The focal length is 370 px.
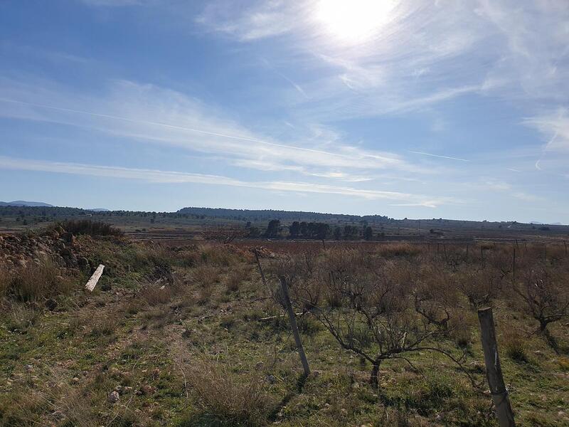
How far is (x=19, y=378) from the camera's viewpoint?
16.9 ft

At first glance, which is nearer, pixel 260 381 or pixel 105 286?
pixel 260 381

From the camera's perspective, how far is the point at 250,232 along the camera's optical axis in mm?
53125

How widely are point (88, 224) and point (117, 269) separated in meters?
4.92

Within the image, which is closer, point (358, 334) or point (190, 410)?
point (190, 410)

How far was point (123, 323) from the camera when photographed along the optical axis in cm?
838

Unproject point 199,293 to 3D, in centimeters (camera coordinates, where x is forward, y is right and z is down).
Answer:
(1158, -265, 249)

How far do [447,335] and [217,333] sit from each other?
4.74 metres

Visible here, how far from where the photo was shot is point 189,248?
21922 mm

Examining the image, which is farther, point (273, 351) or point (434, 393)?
point (273, 351)

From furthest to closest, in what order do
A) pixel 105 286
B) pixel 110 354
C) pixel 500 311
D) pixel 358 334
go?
pixel 105 286 → pixel 500 311 → pixel 358 334 → pixel 110 354

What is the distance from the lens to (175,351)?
6449mm

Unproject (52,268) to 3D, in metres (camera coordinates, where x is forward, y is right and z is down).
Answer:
(10.88, -6.78, 1.61)

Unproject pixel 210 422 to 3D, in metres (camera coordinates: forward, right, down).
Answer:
(4.14, -0.82, 2.32)

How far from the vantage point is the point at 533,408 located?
466cm

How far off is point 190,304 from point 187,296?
847 millimetres

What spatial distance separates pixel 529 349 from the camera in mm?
6930

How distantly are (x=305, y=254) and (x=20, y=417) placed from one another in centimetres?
1480

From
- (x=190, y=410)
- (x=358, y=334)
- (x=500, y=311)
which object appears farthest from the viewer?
(x=500, y=311)

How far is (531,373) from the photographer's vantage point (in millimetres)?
5844

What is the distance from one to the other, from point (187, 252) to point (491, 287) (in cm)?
1472

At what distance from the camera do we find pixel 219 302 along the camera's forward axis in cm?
1083

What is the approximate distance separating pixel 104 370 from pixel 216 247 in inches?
671
